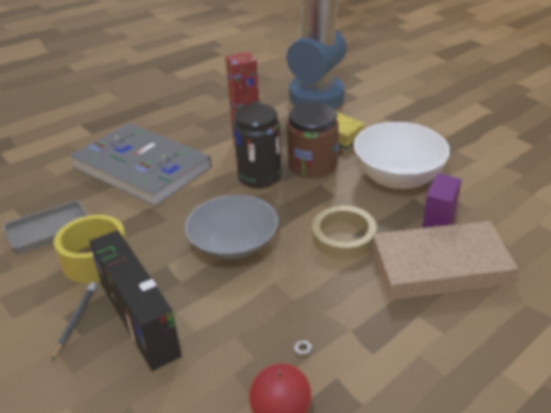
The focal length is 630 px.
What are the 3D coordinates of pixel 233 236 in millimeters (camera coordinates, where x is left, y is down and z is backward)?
(62, 45, -977)

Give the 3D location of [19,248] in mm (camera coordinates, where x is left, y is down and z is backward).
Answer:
(364, 60, -967)

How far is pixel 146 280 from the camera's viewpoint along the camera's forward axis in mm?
796

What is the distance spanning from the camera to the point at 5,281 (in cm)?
93.0

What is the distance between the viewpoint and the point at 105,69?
144.8 centimetres

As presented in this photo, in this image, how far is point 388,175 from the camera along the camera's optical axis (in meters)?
1.001

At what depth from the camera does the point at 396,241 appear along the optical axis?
0.910 m

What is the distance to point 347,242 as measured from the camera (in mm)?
923

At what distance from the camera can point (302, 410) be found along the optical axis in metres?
0.691

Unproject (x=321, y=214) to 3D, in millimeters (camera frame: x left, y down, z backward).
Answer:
(-73, 12, -977)

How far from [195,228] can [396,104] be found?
55.5cm

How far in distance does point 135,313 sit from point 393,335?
0.321m

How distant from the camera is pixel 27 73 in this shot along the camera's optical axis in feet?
4.733

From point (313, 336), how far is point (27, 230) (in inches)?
18.99

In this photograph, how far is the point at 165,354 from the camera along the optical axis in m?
0.788
